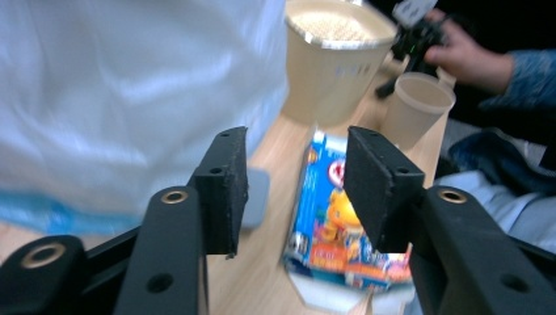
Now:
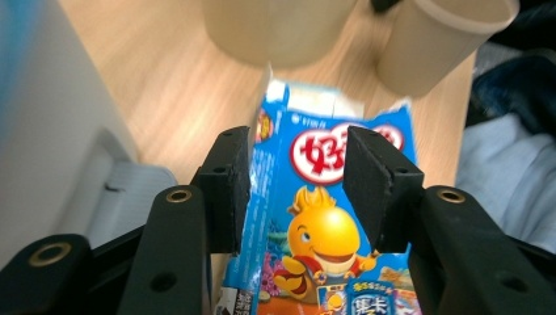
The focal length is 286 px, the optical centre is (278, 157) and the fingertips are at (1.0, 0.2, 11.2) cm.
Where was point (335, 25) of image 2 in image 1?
[353, 103]
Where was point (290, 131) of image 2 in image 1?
[327, 160]
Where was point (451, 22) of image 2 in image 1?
[417, 106]
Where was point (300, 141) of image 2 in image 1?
[333, 165]
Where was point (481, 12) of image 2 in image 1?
[436, 100]
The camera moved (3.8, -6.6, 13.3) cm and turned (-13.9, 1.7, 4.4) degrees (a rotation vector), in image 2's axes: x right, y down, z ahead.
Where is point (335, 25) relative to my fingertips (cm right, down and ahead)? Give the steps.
Match in image 1: (353, 103)
Lens distortion: small
Without the rotation = (353, 103) rotated by (13.9, -1.7, -4.4) degrees = (342, 21)
Parallax in x = 342 - 335 = 7 px, too small to triangulate
Depth by eye ≈ 23.9 cm
Right of the camera = (x - centre x) · depth / focal length = (335 - 278) · 23.9 / 286 = 4.8 cm
Down from the camera = (y - centre y) · depth / focal length = (25 - 157) · 23.9 / 286 = -11.0 cm
Offset = (right, down, depth) - fingertips = (4.8, -11.0, 23.9) - (1.0, 0.2, 11.2) = (3.8, -11.2, 12.7) cm
Between the fingers? no
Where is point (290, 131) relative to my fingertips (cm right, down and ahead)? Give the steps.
Match in image 1: (327, 160)
Lens distortion: small
Without the rotation = (327, 160) rotated by (13.9, -1.7, -4.4) degrees = (317, 86)
Parallax in y = 86 - 131 = -45 px
Pixels from centre = 86 - 157 = -71 px
Depth = (focal length · move down - pixels from centre · move ahead) / parallax = (286 · (-6.6) - (-71) · 13.3) / (-45) = (-1887.6 - (-944.3)) / (-45) = -943.3 / (-45) = 21.0 cm
Right of the camera = (x - centre x) · depth / focal length = (290 - 278) · 21.0 / 286 = 0.9 cm
Down from the camera = (y - centre y) · depth / focal length = (131 - 157) · 21.0 / 286 = -1.9 cm
Offset = (right, down, depth) - fingertips = (0.9, -1.9, 21.0) - (1.0, 0.2, 11.2) = (-0.1, -2.1, 9.8) cm
Between the fingers? no
